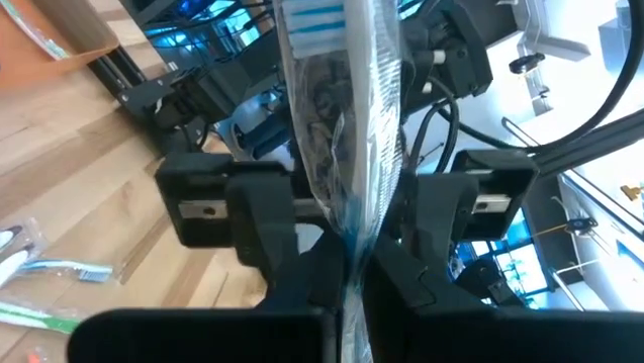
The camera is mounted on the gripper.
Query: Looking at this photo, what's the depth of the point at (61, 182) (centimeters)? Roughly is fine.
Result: 37 centimeters
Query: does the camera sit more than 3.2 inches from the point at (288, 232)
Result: yep
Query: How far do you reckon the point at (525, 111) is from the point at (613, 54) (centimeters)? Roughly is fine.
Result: 149 centimeters
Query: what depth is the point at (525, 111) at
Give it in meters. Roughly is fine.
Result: 3.89 meters
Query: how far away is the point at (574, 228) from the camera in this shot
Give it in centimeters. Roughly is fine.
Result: 426 centimeters
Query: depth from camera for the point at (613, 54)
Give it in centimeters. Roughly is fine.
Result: 242 centimeters
